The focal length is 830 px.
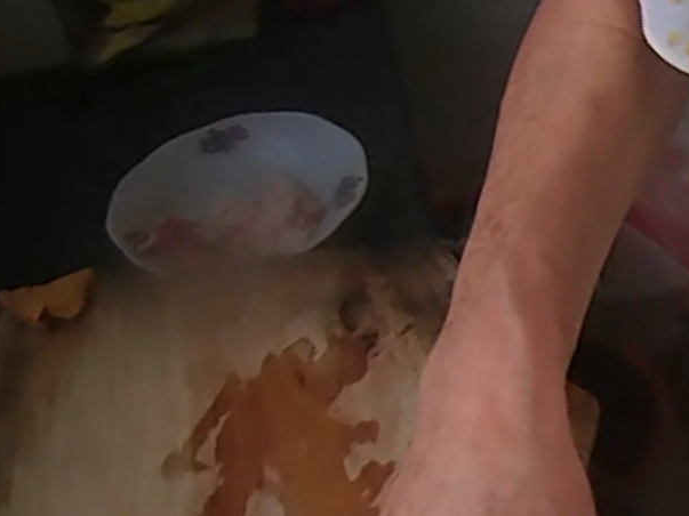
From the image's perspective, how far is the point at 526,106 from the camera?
307 mm

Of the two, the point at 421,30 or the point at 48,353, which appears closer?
the point at 48,353

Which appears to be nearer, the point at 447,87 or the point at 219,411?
the point at 219,411

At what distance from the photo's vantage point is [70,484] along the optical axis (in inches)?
16.26

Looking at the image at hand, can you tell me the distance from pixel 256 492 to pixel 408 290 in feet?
0.509

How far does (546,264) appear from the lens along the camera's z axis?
260 mm

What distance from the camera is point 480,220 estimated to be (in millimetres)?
289

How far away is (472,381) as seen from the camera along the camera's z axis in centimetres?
24.5

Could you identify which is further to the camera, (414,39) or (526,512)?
(414,39)

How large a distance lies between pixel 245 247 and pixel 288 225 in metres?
0.034

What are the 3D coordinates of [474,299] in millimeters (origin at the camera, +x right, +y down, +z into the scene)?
(41, 13, 264)

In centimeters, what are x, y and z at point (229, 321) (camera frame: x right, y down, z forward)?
(-7.0, 3.8, 49.8)

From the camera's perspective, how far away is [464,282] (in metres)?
0.278

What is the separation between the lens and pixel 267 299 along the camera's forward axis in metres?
0.505

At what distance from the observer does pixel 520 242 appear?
0.865 feet

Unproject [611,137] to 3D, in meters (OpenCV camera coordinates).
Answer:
(0.094, -0.042, 0.295)

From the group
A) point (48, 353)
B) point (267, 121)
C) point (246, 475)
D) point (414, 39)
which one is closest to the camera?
point (246, 475)

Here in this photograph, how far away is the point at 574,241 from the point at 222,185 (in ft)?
1.289

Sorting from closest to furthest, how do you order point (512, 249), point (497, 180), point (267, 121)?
1. point (512, 249)
2. point (497, 180)
3. point (267, 121)

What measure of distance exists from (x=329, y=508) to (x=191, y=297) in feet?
0.578

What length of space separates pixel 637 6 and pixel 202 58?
63.6 cm

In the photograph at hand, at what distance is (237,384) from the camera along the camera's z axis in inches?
17.96

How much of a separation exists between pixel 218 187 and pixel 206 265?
9.6cm
